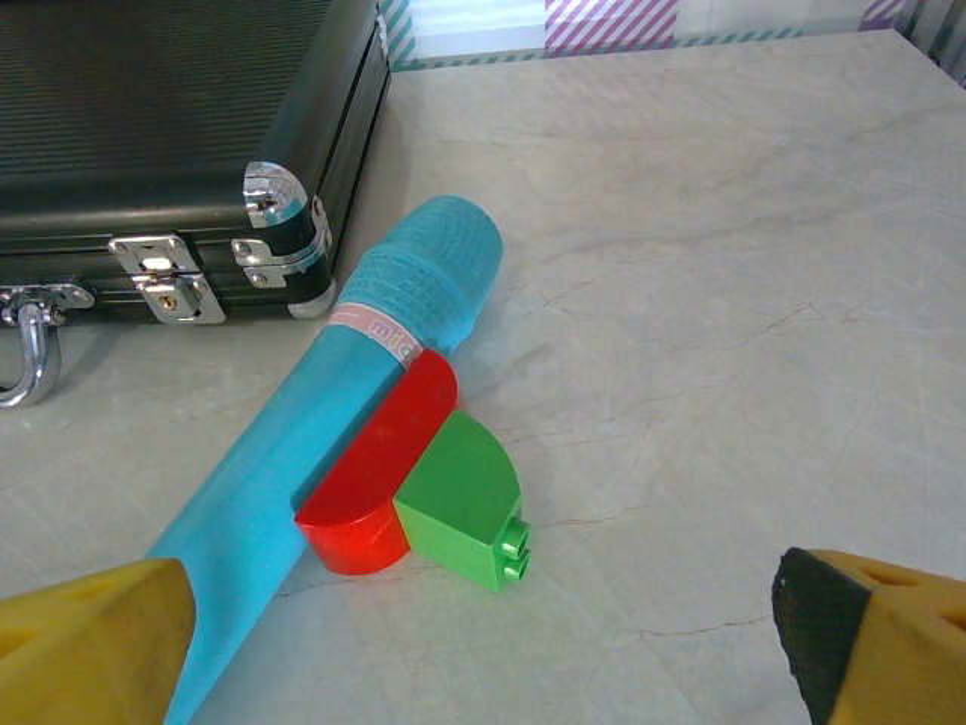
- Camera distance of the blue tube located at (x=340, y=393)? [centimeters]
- 16.9 cm
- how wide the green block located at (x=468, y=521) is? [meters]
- 0.034 m
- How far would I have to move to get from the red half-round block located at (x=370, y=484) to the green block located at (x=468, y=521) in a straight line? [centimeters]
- 2.8 cm
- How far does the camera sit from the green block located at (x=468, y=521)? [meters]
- 0.144 m
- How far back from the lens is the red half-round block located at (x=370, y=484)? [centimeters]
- 15.3 cm
